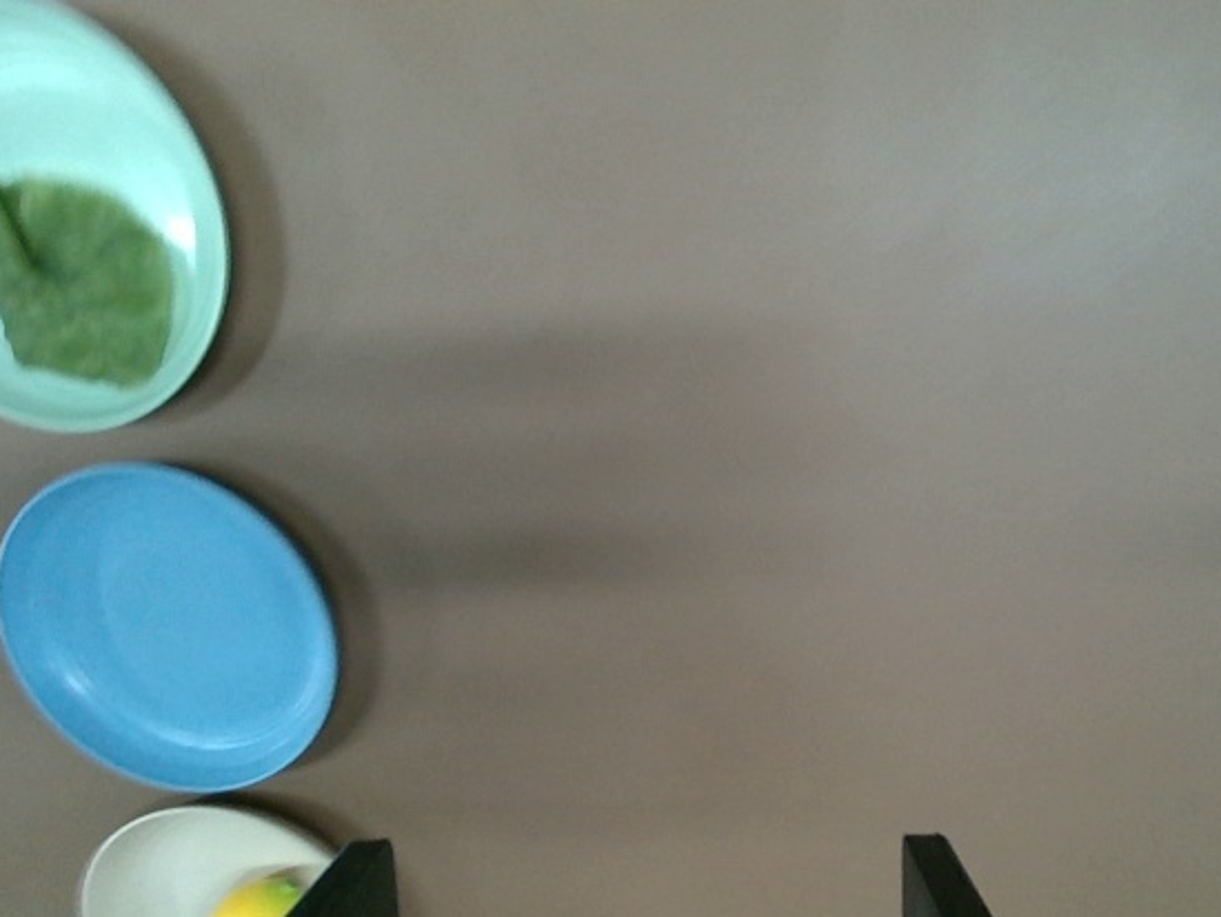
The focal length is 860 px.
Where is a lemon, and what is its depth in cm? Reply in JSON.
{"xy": [251, 911], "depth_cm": 51.2}
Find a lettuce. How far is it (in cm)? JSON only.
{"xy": [81, 289], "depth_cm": 43.2}
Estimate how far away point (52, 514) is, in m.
0.466
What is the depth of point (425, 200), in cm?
41.7
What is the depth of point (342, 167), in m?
0.416
